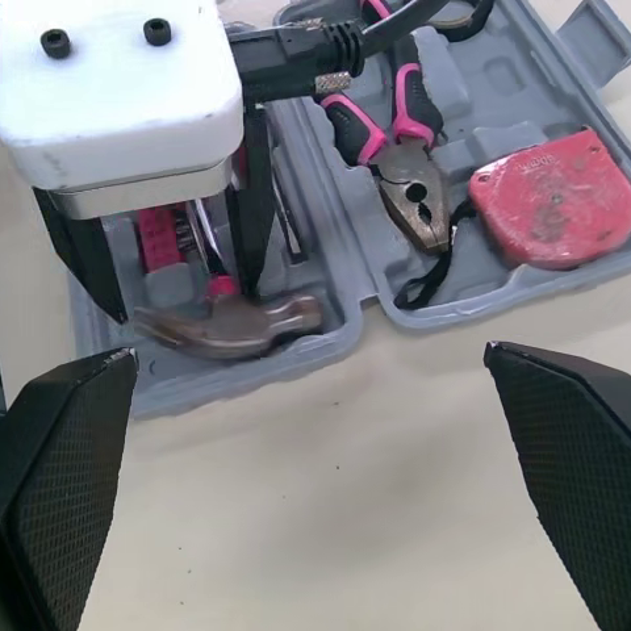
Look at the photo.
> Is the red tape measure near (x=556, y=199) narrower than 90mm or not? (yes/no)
Yes.
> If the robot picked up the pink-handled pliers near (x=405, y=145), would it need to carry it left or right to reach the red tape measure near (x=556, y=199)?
Right.
